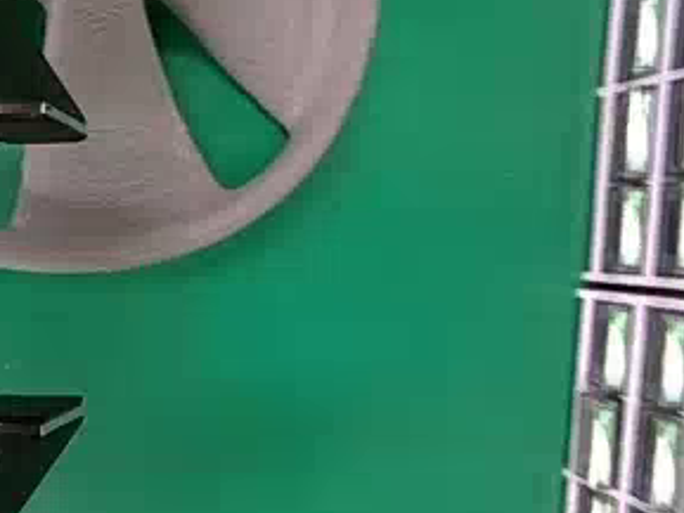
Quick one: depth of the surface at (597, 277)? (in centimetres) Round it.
approx. 45 cm
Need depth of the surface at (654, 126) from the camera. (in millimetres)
approx. 420 mm
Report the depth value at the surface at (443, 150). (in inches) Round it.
approx. 15 in
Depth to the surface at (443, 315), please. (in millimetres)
approx. 380 mm
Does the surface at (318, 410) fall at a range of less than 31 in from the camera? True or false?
true
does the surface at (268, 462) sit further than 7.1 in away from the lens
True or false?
true
